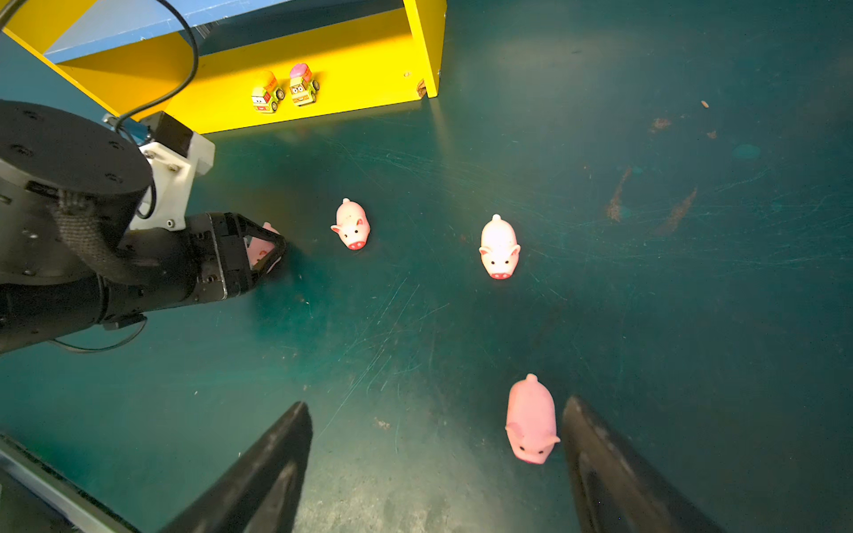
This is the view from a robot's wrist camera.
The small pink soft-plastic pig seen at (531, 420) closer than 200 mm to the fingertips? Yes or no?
yes
